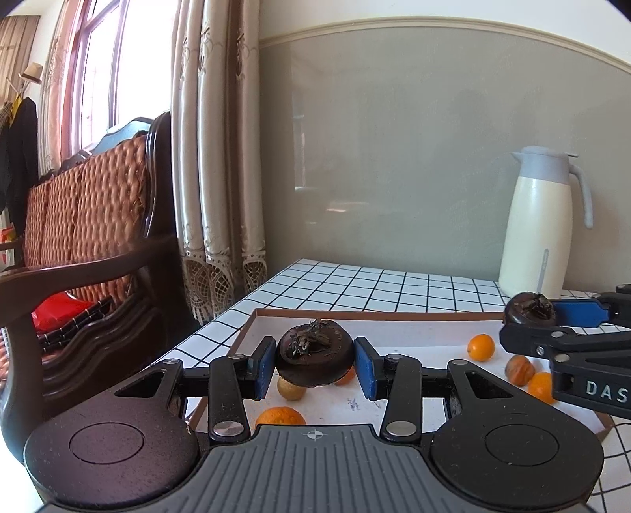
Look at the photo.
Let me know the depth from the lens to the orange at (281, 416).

7.8 in.

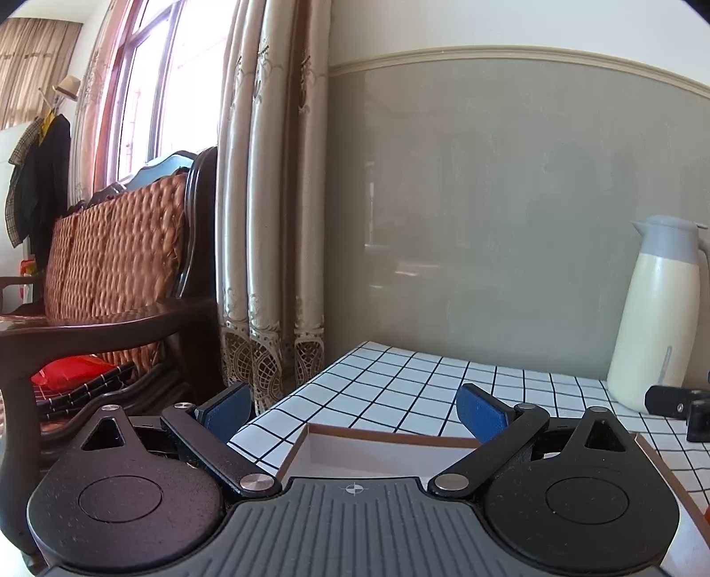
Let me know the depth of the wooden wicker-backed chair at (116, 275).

29.3 in.

